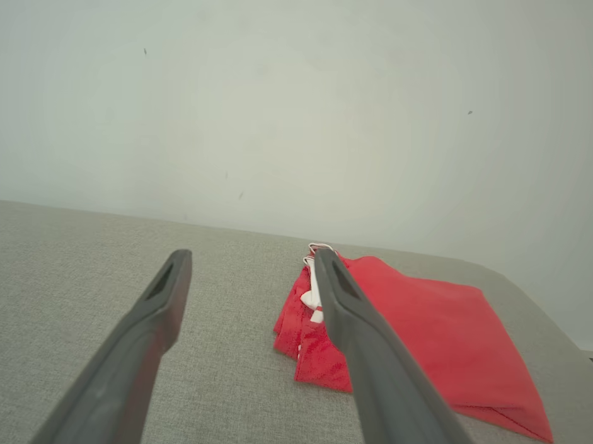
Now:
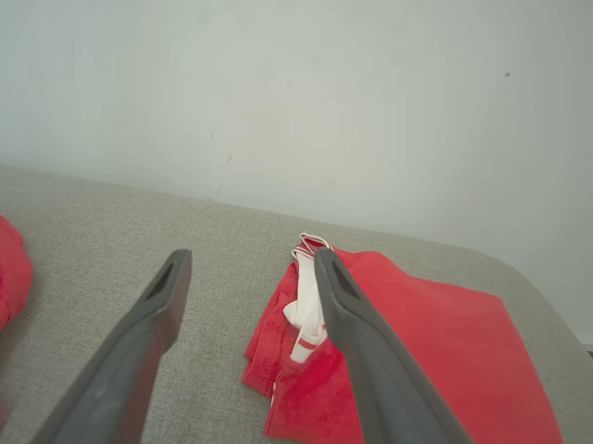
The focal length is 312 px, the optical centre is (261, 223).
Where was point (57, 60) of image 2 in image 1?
[96, 120]
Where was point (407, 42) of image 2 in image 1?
[384, 93]
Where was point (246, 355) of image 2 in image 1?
[275, 331]
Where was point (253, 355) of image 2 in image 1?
[280, 330]
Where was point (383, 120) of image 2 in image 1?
[371, 155]
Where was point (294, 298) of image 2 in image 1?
[308, 289]
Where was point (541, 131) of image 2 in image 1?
[506, 156]
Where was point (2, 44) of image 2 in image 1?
[50, 108]
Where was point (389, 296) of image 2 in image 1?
[384, 283]
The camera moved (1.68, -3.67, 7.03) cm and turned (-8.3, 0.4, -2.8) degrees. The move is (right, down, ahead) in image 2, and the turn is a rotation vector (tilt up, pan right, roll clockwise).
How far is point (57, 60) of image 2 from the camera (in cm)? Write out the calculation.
Same point in image 1: (96, 120)
Lens distortion: too large to triangulate
Depth by eye: about 48.8 cm
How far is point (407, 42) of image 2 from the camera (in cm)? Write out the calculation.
Same point in image 1: (384, 93)
Lens distortion: small
Without the rotation = (384, 93) rotated by (8.3, -0.4, 2.8) degrees = (398, 43)
Parallax in x = 398 - 407 = -9 px, too small to triangulate
Depth by eye: about 42.3 cm
